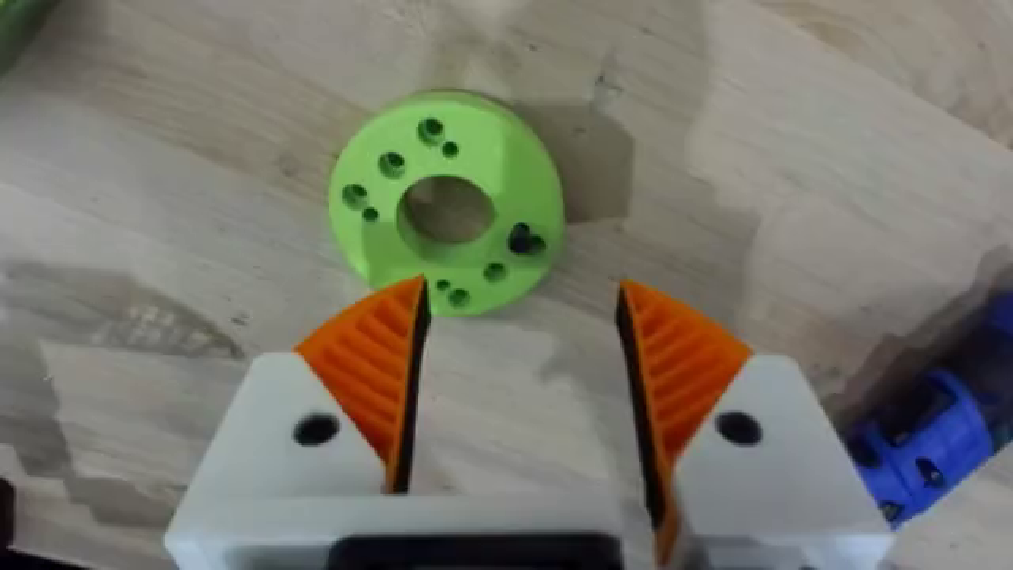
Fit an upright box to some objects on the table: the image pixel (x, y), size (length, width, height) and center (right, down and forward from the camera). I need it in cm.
green object: [477, 140]; [8.5, 8.3, 2.2]; [-2.1, -3.2, 22.3] cm

